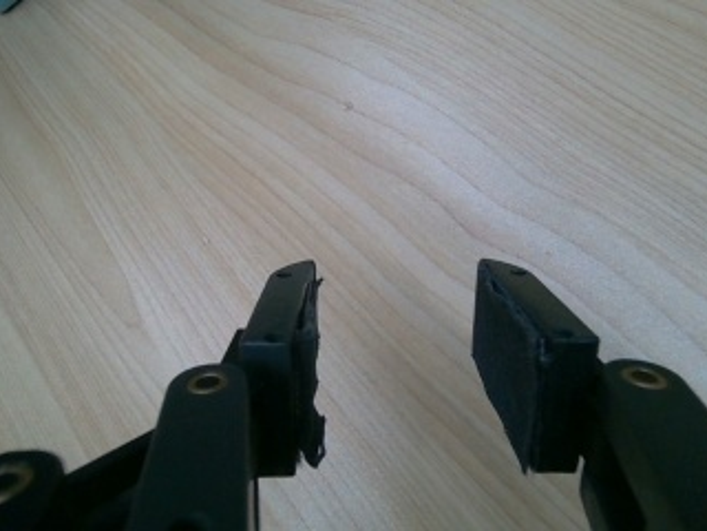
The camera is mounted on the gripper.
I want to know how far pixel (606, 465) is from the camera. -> 6.5 cm.
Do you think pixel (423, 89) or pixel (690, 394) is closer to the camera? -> Pixel (690, 394).
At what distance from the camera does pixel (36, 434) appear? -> 16.7 cm.
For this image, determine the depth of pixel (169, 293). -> 17.5 cm.
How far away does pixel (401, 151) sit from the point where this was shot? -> 17.5 cm.
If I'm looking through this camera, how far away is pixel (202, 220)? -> 18.1 cm.
